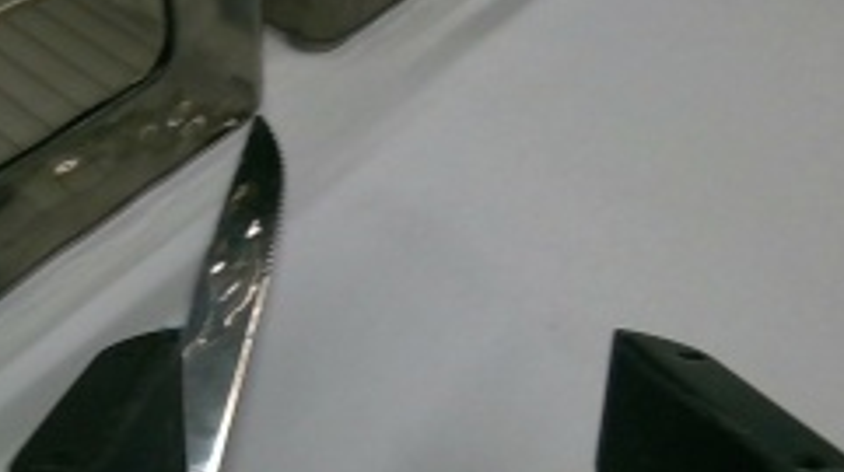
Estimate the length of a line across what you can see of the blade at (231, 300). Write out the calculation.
Real size ≈ 1.6 cm
Edge pixels: (194, 290), (262, 308)
Size in pixels = sqrt((262 - 194)^2 + (308 - 290)^2) = 70 px
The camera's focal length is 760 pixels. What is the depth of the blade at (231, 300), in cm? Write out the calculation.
Distance = focal length * real size / size in pixels = 760 * 1.6 / 70 = 17.4 cm
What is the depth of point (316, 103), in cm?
21.3
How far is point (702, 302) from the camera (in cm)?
18.3
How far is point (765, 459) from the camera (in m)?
0.068
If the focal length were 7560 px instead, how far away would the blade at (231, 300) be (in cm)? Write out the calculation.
Distance = focal length * real size / size in pixels = 7560 * 1.6 / 70 = 172.8 cm
